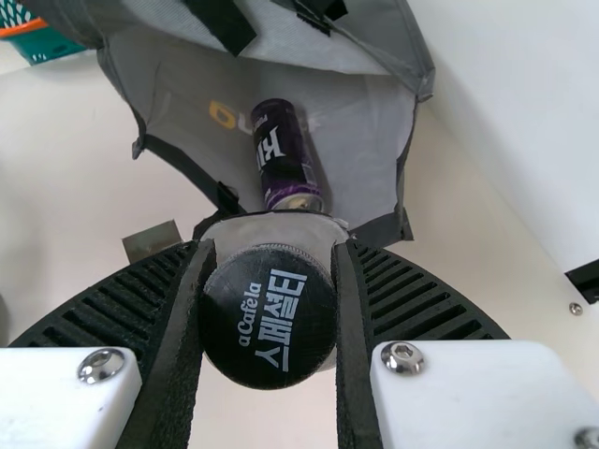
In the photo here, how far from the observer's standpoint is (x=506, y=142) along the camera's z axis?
16.34 inches

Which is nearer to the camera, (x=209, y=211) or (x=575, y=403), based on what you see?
(x=575, y=403)

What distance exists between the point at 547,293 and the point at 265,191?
0.334 meters

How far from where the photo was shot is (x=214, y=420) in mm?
339

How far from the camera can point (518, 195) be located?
16.96 inches

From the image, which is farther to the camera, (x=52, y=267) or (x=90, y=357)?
(x=52, y=267)

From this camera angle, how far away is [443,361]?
2.48 inches

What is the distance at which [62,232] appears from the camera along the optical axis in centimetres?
40.9

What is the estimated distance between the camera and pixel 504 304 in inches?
15.75

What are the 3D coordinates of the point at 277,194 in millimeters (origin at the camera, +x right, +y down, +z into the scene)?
(-20, -27, 331)

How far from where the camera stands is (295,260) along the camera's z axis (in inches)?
3.83

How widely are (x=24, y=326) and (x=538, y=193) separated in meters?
0.561

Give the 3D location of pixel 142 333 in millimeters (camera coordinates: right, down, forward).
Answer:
(-33, 23, 78)

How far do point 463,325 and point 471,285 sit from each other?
1.208 ft

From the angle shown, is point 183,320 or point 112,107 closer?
point 183,320

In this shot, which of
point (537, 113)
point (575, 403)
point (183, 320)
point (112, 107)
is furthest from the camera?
point (112, 107)

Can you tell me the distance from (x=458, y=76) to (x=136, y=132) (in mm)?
407

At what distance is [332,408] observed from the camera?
0.349 meters

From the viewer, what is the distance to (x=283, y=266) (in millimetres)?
97

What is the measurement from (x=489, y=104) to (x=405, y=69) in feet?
0.793

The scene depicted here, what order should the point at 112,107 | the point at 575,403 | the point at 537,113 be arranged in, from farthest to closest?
1. the point at 112,107
2. the point at 537,113
3. the point at 575,403

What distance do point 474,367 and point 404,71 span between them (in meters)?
0.207

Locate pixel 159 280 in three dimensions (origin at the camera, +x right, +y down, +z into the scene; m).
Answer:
(-0.037, 0.015, 0.095)
